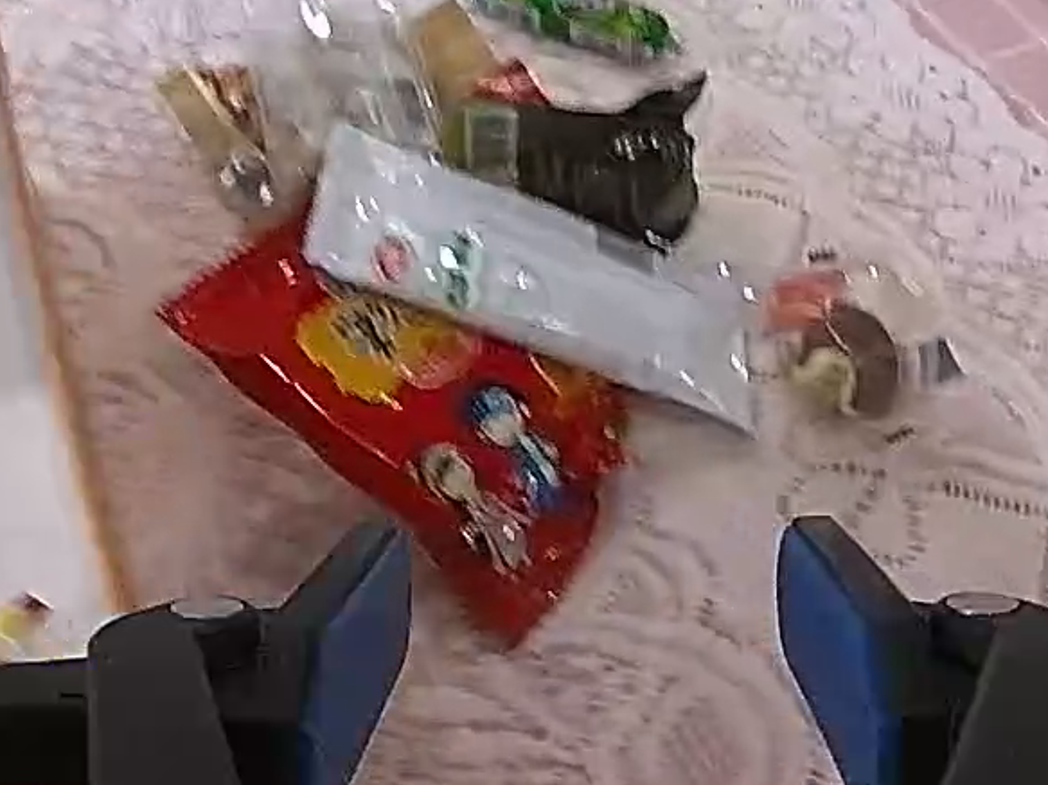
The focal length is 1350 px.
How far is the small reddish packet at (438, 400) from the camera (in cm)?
35.4
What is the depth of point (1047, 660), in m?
0.091
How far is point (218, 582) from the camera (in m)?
0.332
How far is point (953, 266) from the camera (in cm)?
44.4
